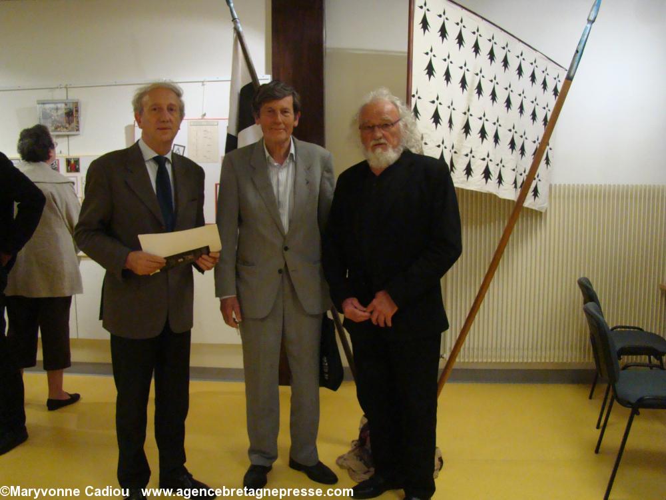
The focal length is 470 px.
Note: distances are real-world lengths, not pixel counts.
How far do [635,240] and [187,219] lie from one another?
2976 millimetres

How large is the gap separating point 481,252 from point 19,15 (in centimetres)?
389

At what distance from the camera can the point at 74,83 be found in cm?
356

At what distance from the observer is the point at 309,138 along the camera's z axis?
3.19 m

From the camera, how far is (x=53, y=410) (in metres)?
3.04

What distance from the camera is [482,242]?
326 cm

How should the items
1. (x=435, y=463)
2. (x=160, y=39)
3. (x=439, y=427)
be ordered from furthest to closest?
1. (x=160, y=39)
2. (x=439, y=427)
3. (x=435, y=463)

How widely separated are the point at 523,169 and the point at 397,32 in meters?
1.28

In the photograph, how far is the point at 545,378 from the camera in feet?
11.4

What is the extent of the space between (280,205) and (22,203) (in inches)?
55.7

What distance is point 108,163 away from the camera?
1.89 meters

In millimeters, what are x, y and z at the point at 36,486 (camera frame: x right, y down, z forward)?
(-1402, 1118, 2209)

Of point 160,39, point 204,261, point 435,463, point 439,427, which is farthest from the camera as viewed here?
point 160,39

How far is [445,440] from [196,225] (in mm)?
1812

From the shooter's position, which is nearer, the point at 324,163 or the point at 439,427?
the point at 324,163

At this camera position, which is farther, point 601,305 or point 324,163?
point 601,305

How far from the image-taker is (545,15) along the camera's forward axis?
10.6ft

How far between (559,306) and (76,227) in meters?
3.02

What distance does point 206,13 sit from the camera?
3.39 m

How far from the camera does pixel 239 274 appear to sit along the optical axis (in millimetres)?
2115

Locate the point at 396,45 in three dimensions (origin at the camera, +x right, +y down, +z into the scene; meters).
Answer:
(0.44, -1.42, 3.24)

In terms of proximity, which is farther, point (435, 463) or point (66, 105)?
point (66, 105)

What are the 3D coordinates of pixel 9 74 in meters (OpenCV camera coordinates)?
(-2.52, -1.37, 3.63)
